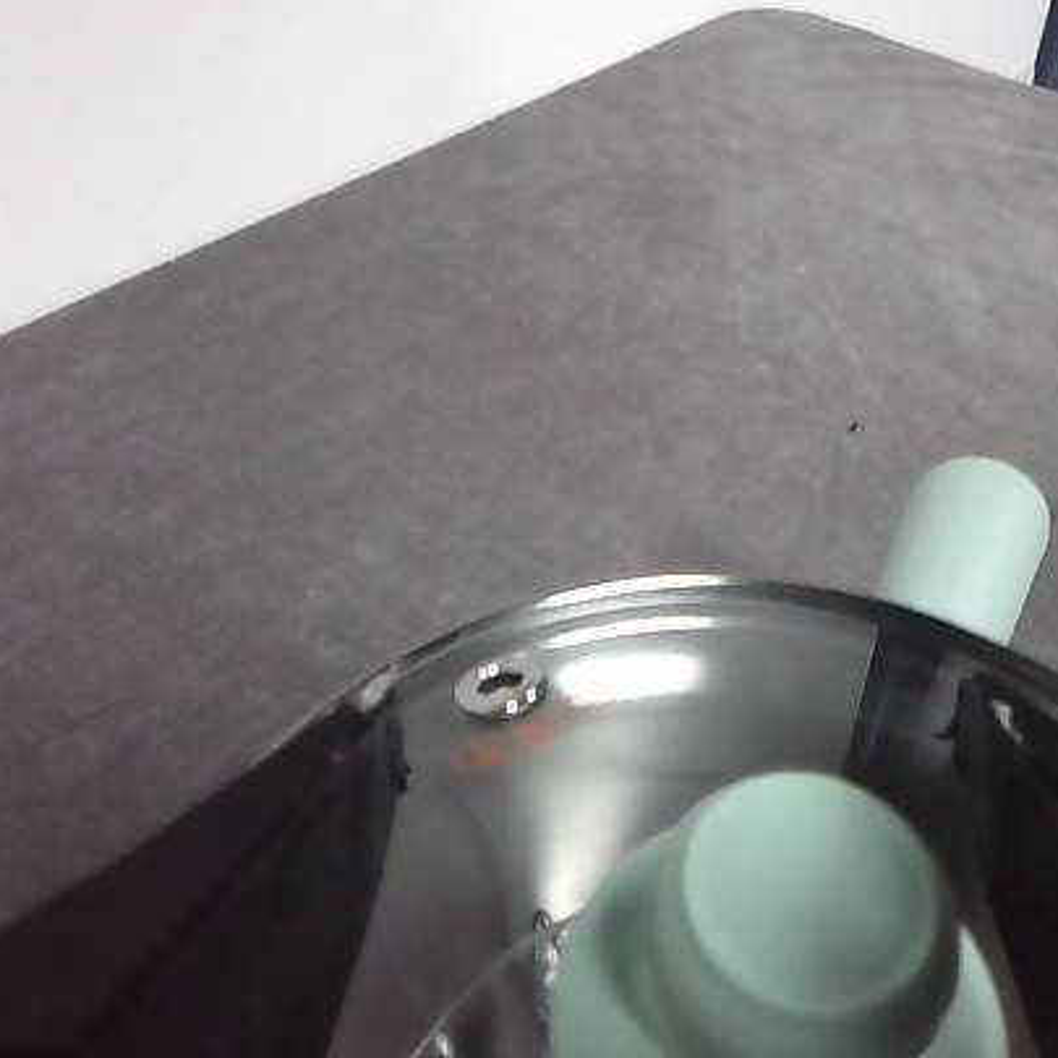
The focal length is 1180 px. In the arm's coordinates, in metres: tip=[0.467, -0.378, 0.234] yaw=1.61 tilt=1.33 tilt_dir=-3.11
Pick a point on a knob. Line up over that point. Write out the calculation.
Knob: pixel (777, 928)
Going straight down, the gripper lands at: (685, 793)
Error right in the image ≈ 0.008 m
Error up in the image ≈ -0.019 m
Image right, in the arm's axes = (cos(yaw), sin(yaw)) = (cos(1.61), sin(1.61)) = (-0.039, 0.999)
Image up, in the arm's axes = (-sin(yaw), cos(yaw)) = (-0.999, -0.039)
Move = error right × image right + error up × image up = 0.008 × (-0.039, 0.999) + (-0.019) × (-0.999, -0.039) = (0.019, 0.009) m
New position = tip + move = (0.467, -0.378) + (0.019, 0.009) = (0.486, -0.369) m
Length of the move = √(0.019² + 0.009²) = 0.021 m
Already lined up (within 0.02 m)? 0.021 ≥ 0.02, so no
